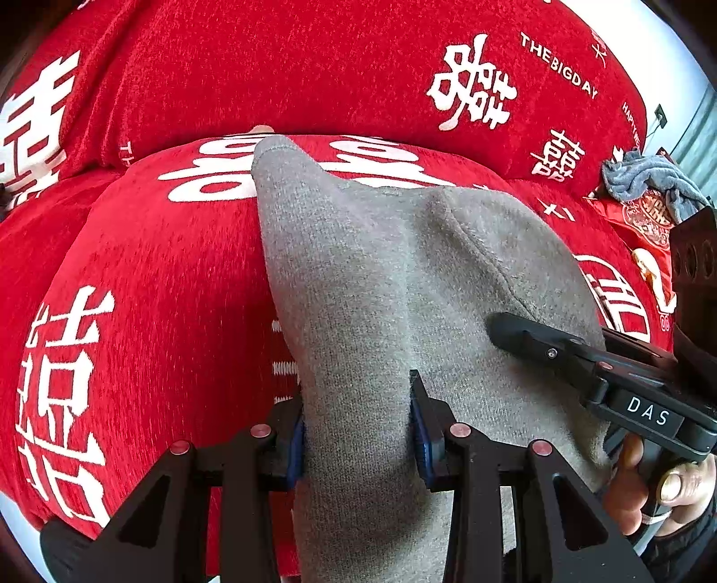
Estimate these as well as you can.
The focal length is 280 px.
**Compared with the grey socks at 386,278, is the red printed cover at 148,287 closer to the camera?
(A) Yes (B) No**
B

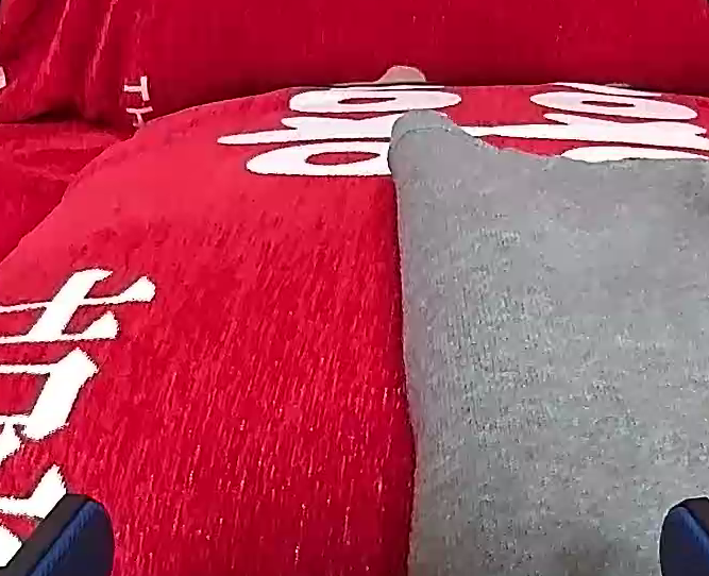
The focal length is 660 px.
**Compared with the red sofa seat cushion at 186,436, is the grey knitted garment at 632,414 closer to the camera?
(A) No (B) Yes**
B

